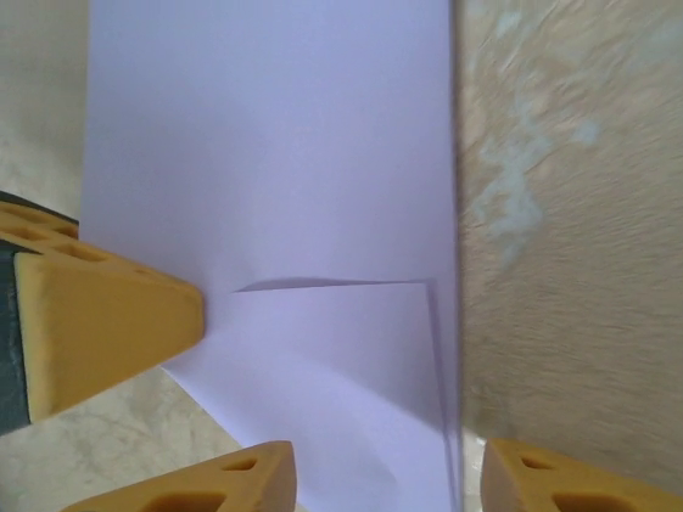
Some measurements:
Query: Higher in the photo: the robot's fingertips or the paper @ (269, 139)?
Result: the paper @ (269, 139)
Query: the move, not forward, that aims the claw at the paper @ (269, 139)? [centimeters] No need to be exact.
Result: 3 centimeters left, then 5 centimeters up
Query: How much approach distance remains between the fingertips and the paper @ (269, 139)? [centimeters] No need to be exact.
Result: 6 centimeters
